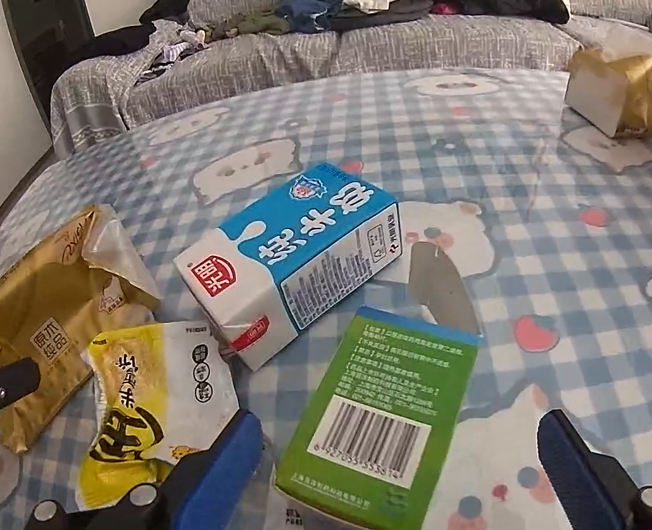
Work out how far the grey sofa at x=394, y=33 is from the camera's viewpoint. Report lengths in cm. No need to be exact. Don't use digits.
eighty-five centimetres

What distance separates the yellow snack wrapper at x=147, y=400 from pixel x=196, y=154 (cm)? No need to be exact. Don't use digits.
twenty-nine centimetres

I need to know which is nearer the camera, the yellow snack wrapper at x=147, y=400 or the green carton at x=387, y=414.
the green carton

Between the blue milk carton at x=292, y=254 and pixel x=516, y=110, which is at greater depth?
pixel x=516, y=110

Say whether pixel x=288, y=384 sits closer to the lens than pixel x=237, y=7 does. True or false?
true

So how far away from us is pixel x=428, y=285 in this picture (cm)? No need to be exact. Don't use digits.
fifteen centimetres

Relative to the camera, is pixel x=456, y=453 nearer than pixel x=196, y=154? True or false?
true

